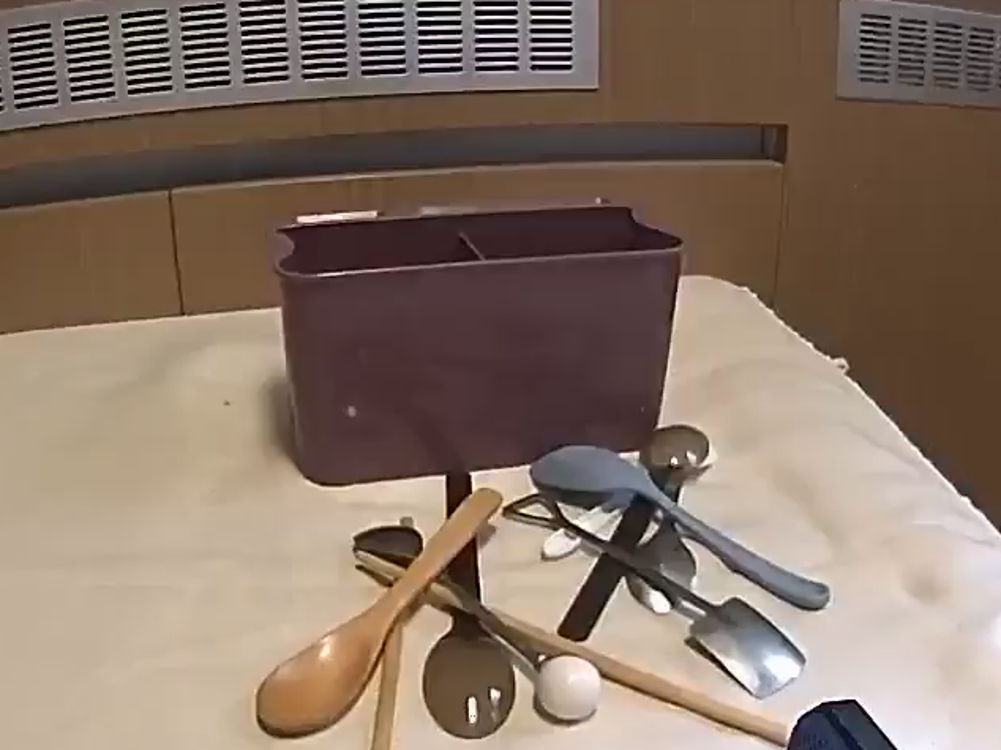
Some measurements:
### If the grey spoon at [583, 466] and the wooden spoon at [329, 673] were packed into a tray keeping their left-to-right order from the photo, which end would the wooden spoon at [329, 673] go in, left or right?
left

### A caption banner slides in from one edge of the photo. From which edge, bottom or top, must it come to cover the wooden spoon at [329, 673] before the grey spoon at [583, 466]?
bottom

### From the camera's viewpoint, would 'go left of the wooden spoon at [329, 673]' be a good hint for finding the grey spoon at [583, 466]?
no

